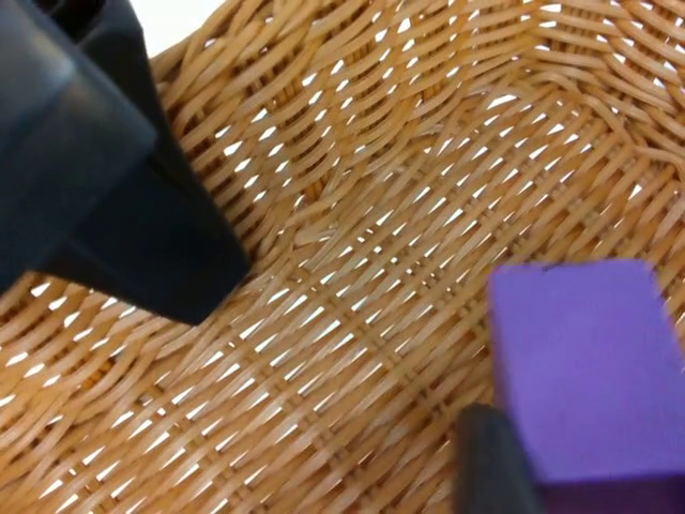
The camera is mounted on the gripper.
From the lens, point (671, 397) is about 4.3 inches away.
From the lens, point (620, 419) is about 4.2 inches away.
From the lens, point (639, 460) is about 4.0 inches away.
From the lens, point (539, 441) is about 4.1 inches away.
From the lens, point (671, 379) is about 4.4 inches away.
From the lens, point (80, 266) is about 5.4 inches away.
